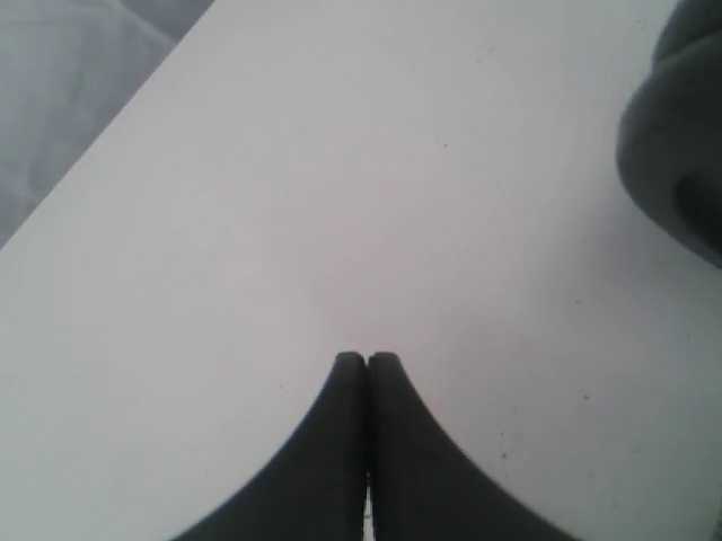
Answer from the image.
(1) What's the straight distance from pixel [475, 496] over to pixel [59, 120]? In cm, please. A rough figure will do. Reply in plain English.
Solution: The direct distance between pixel [475, 496] and pixel [59, 120] works out to 40 centimeters.
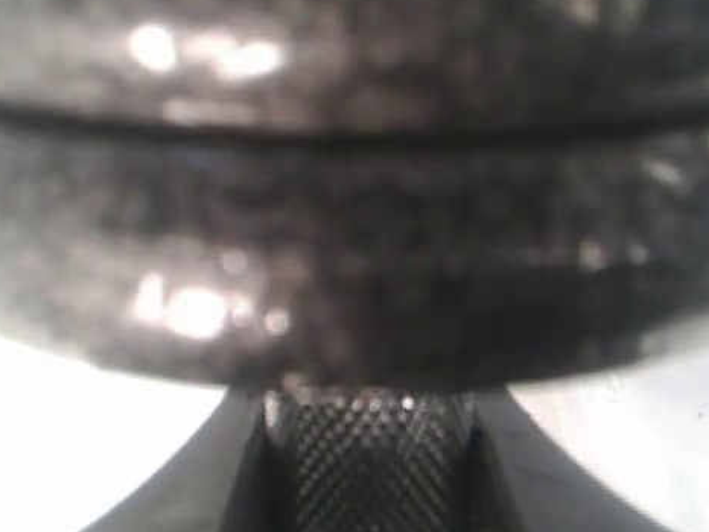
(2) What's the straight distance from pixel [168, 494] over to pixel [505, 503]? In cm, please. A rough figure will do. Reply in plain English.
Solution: The direct distance between pixel [168, 494] and pixel [505, 503] works out to 3 centimeters.
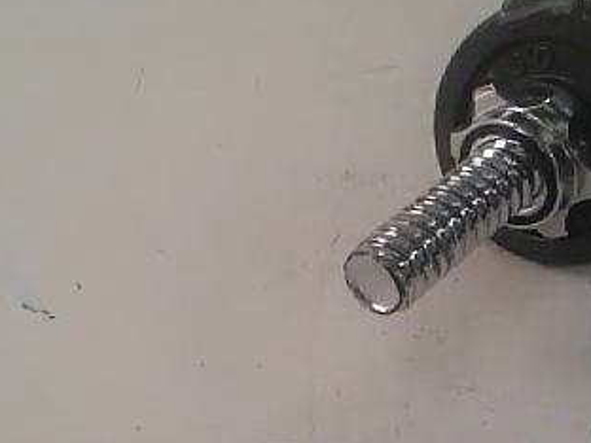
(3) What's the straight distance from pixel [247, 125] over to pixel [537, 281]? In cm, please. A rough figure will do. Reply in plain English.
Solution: The direct distance between pixel [247, 125] and pixel [537, 281] works out to 14 centimeters.
